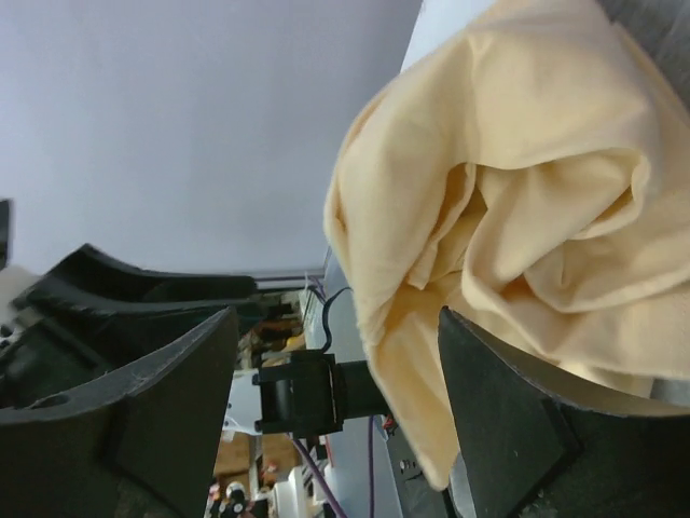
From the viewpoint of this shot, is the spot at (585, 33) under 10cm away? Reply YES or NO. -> NO.
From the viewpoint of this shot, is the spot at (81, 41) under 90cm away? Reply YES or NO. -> YES.
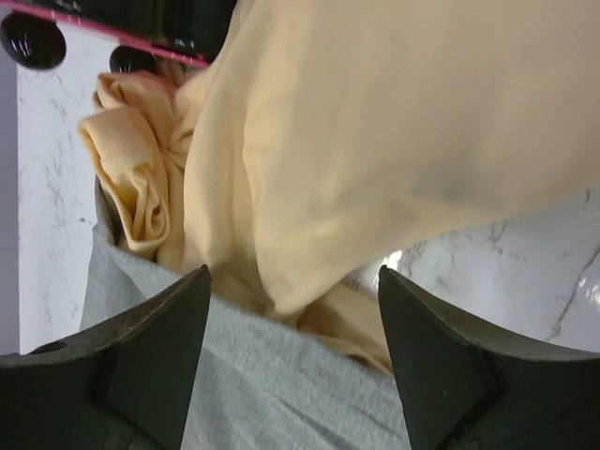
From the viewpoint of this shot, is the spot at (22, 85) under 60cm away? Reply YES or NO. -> YES.
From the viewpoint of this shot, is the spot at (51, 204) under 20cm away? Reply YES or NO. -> NO.
